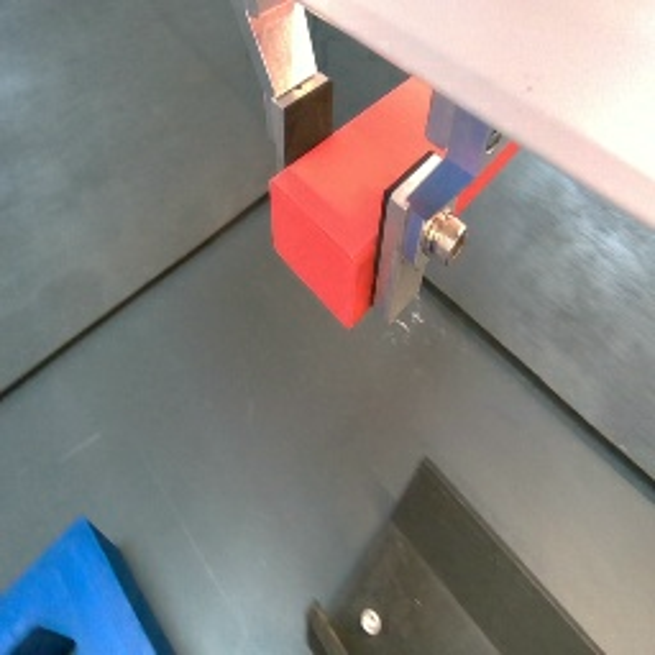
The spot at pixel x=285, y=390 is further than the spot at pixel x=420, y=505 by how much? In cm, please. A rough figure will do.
About 6 centimetres
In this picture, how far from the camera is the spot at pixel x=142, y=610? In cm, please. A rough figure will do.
About 22 centimetres
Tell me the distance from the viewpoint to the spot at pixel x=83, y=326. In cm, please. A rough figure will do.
About 33 centimetres
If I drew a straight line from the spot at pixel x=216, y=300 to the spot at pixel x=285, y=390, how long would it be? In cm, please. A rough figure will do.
About 9 centimetres
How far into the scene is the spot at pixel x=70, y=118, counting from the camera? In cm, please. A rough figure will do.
About 31 centimetres
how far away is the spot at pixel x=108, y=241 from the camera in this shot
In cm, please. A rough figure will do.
About 33 centimetres
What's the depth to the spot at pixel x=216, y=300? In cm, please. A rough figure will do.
About 36 centimetres
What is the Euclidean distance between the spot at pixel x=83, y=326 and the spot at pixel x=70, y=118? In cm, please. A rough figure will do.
About 12 centimetres
